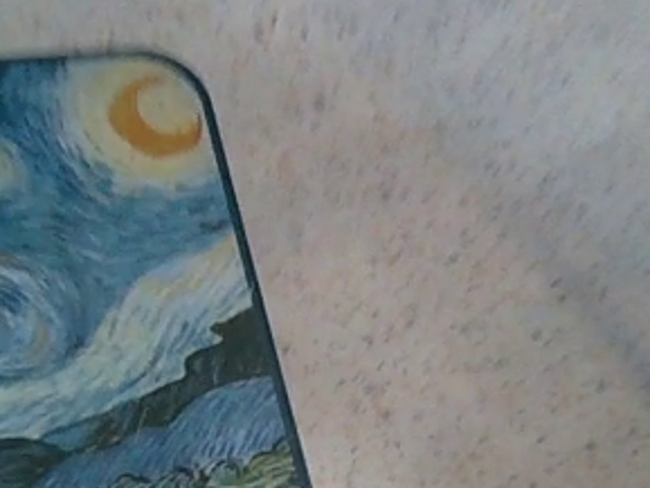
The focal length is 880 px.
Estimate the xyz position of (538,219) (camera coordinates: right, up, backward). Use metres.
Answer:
(0.075, 0.009, -0.305)

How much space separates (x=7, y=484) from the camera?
0.534ft

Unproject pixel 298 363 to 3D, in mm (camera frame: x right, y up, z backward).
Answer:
(-8, -36, -264)

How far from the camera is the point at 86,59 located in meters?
0.201

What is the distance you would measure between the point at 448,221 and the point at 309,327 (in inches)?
2.48

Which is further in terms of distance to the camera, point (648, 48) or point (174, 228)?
point (648, 48)

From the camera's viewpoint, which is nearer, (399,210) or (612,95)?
(399,210)

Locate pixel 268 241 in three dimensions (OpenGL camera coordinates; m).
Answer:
(-0.017, 0.000, -0.278)

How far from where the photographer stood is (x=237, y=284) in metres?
0.189

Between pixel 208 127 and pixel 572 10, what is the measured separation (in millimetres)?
202

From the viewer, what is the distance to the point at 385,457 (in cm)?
25.7

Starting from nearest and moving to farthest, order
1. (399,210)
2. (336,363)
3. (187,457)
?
(187,457) → (336,363) → (399,210)

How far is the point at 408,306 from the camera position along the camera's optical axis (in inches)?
10.99

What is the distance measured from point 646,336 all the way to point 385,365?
3.84 inches

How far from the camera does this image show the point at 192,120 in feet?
0.661

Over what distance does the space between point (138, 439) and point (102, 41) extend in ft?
0.531

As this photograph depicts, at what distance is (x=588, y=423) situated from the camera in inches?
10.89

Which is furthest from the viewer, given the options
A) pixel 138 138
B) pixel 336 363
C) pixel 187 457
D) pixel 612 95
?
pixel 612 95

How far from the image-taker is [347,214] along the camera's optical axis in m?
0.288

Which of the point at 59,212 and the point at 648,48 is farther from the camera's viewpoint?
the point at 648,48

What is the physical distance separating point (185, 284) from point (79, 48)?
0.134 meters

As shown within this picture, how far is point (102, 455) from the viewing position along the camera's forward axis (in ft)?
0.552

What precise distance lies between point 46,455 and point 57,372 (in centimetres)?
1.6
